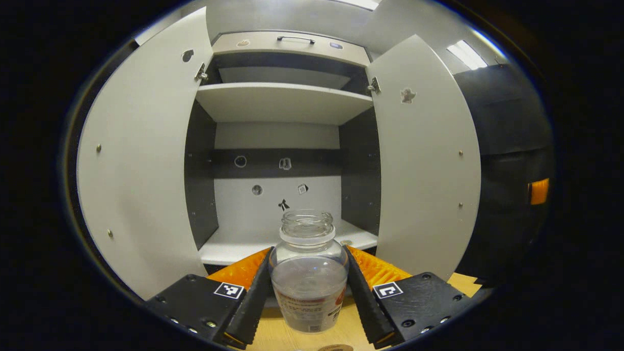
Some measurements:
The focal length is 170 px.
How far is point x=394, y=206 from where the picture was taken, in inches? 13.1 inches
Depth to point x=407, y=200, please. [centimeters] 29.3 centimeters
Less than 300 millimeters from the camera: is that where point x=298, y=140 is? no
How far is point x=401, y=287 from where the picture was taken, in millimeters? 62 millimeters
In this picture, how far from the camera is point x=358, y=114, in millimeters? 478 millimeters
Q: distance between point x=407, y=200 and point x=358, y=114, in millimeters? 340 millimeters
